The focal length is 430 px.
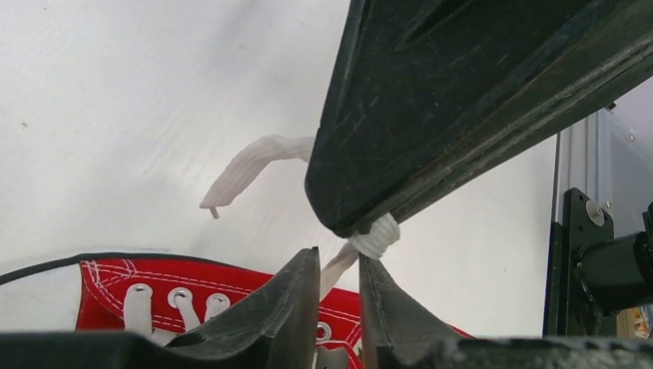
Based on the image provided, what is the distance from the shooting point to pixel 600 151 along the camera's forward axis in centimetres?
52.2

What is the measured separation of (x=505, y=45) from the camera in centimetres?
6.8

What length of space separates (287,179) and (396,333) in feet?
0.718

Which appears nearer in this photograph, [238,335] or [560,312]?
[238,335]

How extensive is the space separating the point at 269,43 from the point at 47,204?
0.187 meters

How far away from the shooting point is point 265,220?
0.881 ft

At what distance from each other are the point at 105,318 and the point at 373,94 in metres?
0.148

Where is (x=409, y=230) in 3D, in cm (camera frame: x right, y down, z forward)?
(6.3, 3.5, 32.0)

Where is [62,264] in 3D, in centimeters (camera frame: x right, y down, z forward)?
(-10.4, 3.2, 17.5)

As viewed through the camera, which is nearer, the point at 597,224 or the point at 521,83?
the point at 521,83

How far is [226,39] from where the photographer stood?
314 mm

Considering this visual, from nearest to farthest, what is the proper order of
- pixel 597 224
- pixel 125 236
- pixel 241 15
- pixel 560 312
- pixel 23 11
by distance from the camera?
1. pixel 125 236
2. pixel 23 11
3. pixel 241 15
4. pixel 560 312
5. pixel 597 224

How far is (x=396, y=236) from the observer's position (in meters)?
0.089

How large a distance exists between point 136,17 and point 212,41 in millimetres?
47

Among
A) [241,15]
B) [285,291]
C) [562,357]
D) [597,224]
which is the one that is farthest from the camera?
[597,224]

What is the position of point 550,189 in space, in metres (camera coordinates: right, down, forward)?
(0.233, 0.006, 0.435)

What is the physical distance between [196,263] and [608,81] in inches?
7.00

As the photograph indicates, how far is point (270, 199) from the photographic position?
0.276 meters

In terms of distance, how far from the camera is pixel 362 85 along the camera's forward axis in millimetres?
82

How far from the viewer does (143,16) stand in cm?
28.9

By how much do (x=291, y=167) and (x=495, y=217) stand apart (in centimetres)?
19.6

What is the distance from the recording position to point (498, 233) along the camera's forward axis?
36.7cm

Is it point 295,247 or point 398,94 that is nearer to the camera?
point 398,94
